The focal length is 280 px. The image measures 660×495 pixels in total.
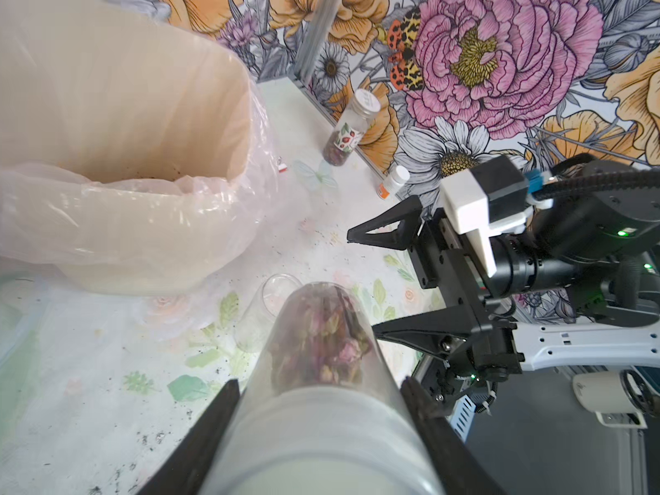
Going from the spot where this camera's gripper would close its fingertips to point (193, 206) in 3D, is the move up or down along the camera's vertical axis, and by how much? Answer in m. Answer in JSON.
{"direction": "up", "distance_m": 0.076}

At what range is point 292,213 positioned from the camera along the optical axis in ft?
1.889

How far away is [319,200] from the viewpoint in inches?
24.60

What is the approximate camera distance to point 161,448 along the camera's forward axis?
0.339 metres

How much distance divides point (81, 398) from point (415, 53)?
2.730ft

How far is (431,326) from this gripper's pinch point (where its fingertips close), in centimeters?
14.8

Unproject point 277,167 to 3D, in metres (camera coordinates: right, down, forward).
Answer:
(-0.066, -0.093, 0.341)

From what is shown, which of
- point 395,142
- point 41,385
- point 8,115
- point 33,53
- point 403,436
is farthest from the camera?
point 395,142

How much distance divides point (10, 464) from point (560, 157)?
0.933 meters

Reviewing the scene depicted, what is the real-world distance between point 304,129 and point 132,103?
436 mm

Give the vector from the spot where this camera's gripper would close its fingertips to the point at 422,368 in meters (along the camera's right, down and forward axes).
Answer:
(0.183, 0.174, 0.462)

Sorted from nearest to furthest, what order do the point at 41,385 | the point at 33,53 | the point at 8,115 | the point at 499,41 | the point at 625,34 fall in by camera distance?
the point at 8,115, the point at 33,53, the point at 41,385, the point at 625,34, the point at 499,41

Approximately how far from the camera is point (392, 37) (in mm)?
655

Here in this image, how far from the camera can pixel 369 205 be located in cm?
68.7

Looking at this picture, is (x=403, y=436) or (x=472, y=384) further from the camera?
(x=472, y=384)

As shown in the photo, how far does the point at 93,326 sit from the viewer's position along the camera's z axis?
1.174 feet

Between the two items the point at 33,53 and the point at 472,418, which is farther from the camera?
the point at 472,418

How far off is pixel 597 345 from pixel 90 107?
2.381ft

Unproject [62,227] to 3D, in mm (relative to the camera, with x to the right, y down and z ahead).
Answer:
(-184, -13, 186)

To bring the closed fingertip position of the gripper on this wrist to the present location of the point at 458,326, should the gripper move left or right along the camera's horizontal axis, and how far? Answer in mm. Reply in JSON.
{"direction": "right", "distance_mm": 99}

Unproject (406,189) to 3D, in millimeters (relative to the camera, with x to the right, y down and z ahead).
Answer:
(224, -160, 820)

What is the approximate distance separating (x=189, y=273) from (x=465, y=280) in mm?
234

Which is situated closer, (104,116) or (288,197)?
(104,116)

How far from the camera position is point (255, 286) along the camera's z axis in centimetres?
47.7

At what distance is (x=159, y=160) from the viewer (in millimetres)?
398

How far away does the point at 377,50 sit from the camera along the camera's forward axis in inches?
27.21

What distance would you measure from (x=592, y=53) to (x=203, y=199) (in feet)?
2.189
